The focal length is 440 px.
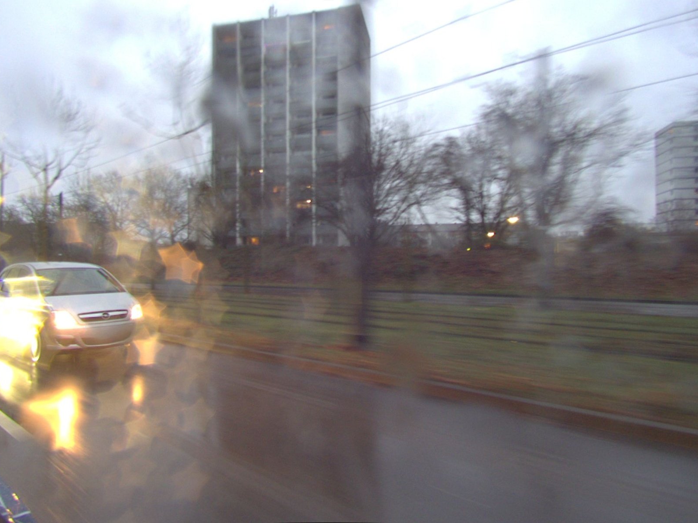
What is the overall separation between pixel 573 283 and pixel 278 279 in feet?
72.2

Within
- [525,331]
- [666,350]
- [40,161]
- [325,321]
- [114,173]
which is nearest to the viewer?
[666,350]

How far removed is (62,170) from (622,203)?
28.6 m

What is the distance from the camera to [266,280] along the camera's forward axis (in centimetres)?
3666

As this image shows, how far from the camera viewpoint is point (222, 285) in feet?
120

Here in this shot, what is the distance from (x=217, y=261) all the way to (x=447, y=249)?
2529cm

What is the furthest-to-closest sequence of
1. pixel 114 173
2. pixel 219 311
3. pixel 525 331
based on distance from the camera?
pixel 114 173 > pixel 219 311 > pixel 525 331

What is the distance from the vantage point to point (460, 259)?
29108 millimetres

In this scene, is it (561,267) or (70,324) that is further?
(561,267)

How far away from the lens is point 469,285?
25703 mm

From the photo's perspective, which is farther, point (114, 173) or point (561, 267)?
point (114, 173)

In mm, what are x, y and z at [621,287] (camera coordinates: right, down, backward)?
(13022, 1211, -21457)

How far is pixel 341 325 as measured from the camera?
9.95 meters

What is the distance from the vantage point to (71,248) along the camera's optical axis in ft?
230

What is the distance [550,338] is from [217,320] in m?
7.38

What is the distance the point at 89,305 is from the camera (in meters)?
7.53

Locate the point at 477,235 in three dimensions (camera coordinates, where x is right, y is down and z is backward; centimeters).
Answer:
(926, -182, -3186)

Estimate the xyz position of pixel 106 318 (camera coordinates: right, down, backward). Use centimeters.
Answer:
(-433, 99, -760)

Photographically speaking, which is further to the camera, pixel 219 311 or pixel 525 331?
pixel 219 311

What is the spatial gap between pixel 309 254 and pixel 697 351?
3362 centimetres

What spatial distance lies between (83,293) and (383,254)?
27.2 metres

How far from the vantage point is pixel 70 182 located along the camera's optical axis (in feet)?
113

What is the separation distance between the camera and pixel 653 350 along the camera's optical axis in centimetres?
676
